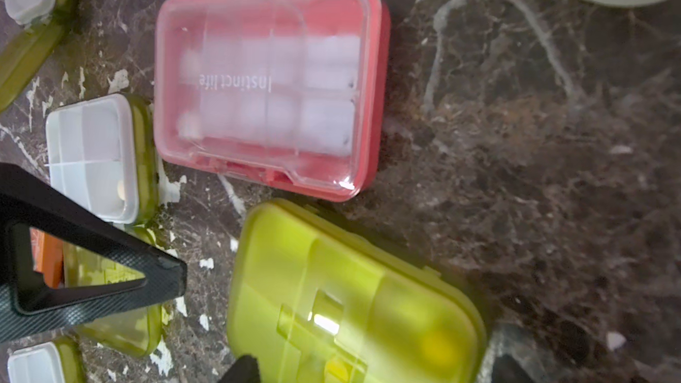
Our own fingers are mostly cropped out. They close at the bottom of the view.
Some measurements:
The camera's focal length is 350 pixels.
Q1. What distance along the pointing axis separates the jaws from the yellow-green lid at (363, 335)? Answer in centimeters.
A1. 1.7cm in the pointing direction.

